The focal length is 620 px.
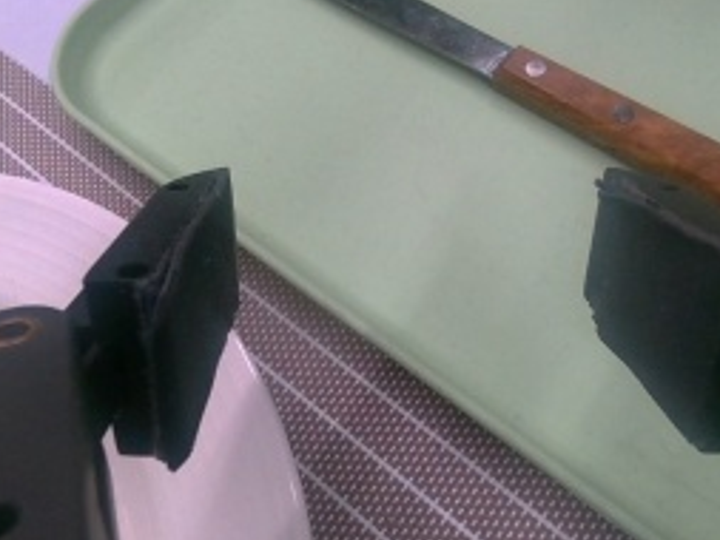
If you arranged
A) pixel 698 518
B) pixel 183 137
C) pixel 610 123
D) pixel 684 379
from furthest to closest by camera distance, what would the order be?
pixel 183 137, pixel 610 123, pixel 698 518, pixel 684 379

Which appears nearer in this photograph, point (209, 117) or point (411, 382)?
point (411, 382)

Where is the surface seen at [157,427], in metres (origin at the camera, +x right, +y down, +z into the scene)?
(-0.026, 0.021, 0.081)

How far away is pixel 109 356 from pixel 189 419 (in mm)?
15

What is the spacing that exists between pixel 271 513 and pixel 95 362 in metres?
0.052

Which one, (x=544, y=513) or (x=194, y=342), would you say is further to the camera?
(x=544, y=513)

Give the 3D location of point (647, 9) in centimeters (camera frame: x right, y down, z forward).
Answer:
(8.8, -8.0, 18.7)

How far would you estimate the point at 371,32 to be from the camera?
197 millimetres

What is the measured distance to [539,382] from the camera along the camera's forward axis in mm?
147

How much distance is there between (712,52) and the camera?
17.8cm

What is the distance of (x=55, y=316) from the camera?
7.7cm

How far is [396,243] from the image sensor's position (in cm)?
16.7

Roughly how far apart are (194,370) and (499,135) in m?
0.120

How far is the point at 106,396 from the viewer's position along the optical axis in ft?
0.256

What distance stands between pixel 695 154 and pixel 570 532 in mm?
98

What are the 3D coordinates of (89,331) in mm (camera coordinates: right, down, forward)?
(-34, 8, 78)

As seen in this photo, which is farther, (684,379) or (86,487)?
(684,379)

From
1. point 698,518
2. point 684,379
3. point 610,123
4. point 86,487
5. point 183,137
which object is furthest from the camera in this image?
point 183,137

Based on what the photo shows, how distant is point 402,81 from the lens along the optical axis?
18.9 cm

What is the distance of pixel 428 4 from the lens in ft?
0.632

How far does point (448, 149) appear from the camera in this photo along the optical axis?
0.177 metres

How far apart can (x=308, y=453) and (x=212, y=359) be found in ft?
0.197
